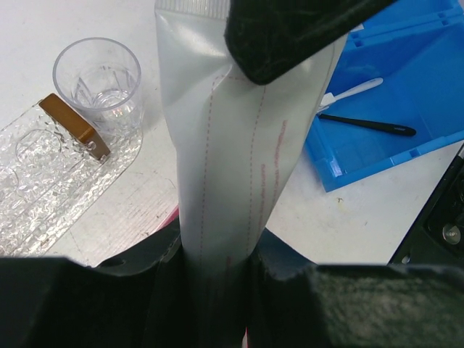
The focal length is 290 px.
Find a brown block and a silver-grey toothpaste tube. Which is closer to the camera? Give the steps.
Brown block: at (69, 125), depth ≈ 27.7 cm
Silver-grey toothpaste tube: at (239, 145), depth ≈ 7.7 cm
Comparison: 7.7 < 27.7
Answer: silver-grey toothpaste tube
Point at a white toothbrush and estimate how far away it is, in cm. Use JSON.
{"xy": [355, 90], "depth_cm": 40.8}
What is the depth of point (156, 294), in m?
0.060
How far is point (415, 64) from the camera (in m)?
0.429
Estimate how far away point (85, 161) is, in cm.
34.9
